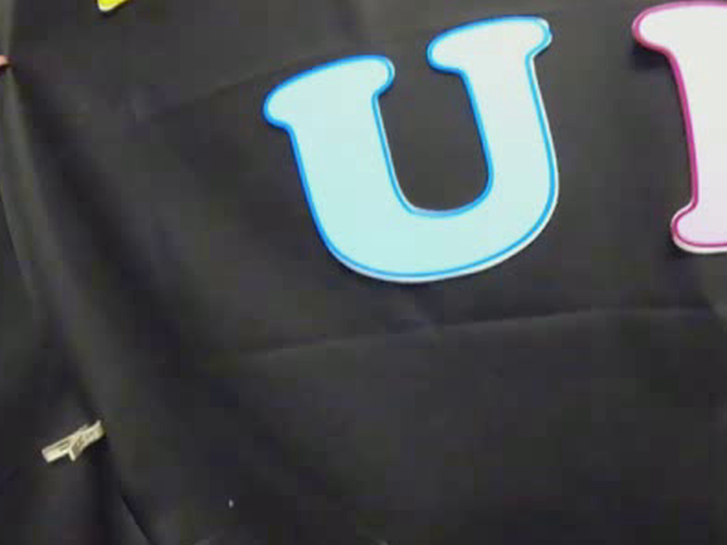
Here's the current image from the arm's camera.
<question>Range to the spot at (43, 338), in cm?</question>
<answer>~89.0 centimetres.</answer>
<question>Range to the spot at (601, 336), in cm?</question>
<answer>~62.2 centimetres.</answer>
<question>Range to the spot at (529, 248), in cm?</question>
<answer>~63.3 centimetres.</answer>
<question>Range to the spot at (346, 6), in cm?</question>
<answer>~64.3 centimetres.</answer>
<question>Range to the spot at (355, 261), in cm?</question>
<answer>~70.9 centimetres.</answer>
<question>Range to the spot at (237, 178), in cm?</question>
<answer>~74.0 centimetres.</answer>
